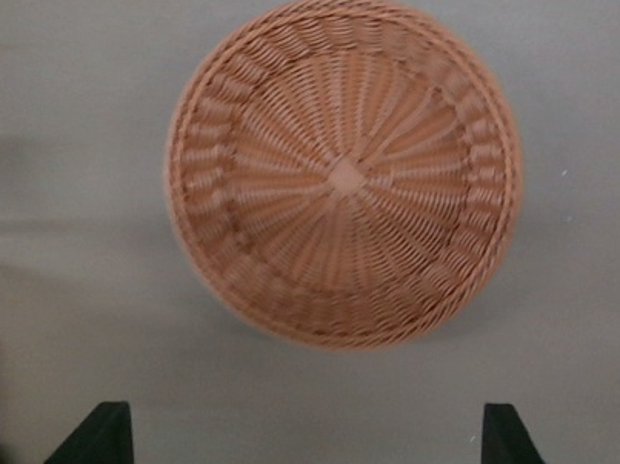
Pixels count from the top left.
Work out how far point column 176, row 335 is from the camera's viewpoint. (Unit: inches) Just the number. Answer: 23.3
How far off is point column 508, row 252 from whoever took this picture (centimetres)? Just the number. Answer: 53.5
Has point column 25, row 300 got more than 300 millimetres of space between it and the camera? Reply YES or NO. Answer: YES
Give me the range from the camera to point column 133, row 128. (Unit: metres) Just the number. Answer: 0.553
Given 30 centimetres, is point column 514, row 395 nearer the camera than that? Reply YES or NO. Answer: NO
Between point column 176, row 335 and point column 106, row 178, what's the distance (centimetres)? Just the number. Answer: 16.3
